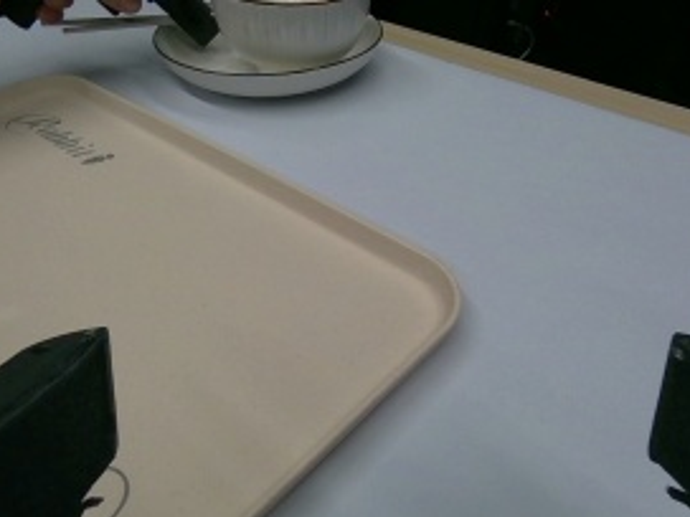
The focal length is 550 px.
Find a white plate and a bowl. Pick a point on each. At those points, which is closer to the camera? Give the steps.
White plate: pixel (214, 69), depth ≈ 41.9 cm
Bowl: pixel (287, 31), depth ≈ 37.7 cm
Comparison: 37.7 < 41.9
Answer: bowl
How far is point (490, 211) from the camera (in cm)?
30.5
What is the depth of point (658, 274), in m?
0.267
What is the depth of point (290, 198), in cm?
30.4
